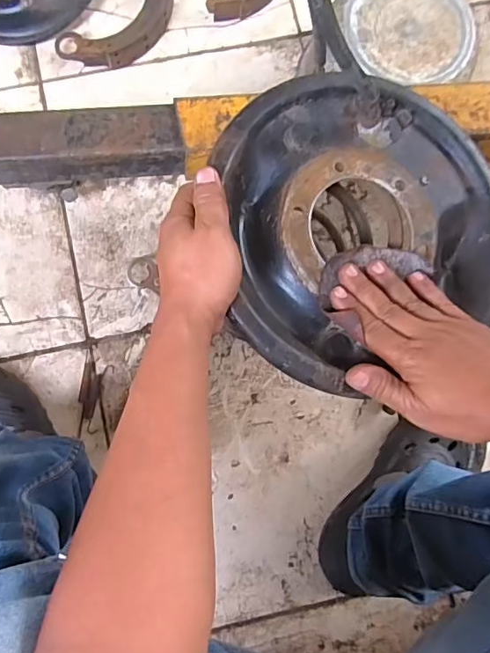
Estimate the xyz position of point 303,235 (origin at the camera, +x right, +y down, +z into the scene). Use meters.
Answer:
(0.046, -0.074, 0.415)

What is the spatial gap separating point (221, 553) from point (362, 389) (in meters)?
0.40

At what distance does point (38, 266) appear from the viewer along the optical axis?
69.0 cm

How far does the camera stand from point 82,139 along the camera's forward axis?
0.56 metres

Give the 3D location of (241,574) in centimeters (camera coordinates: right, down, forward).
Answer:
(-0.7, 32.7, 65.9)

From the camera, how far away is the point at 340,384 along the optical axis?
0.39 meters

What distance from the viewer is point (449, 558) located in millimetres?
510

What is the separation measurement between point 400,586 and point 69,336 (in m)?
0.51

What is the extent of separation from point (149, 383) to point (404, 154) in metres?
0.31

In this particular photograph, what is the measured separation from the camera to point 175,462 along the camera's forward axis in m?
0.29

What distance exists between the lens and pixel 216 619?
0.65 meters

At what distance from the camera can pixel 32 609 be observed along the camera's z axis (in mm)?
248

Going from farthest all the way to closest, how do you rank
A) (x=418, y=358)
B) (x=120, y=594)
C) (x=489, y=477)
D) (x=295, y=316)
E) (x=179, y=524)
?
1. (x=489, y=477)
2. (x=295, y=316)
3. (x=418, y=358)
4. (x=179, y=524)
5. (x=120, y=594)

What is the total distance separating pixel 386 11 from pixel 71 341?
59.4cm

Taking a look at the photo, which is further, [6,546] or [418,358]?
[418,358]

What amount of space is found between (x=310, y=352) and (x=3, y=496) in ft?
0.93

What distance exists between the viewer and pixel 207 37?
765mm

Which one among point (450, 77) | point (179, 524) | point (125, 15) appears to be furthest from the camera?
point (125, 15)

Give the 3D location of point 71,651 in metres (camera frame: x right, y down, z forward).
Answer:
(-0.080, 0.150, 0.223)

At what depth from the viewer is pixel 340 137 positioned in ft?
1.43

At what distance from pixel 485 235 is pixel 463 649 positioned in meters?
0.33
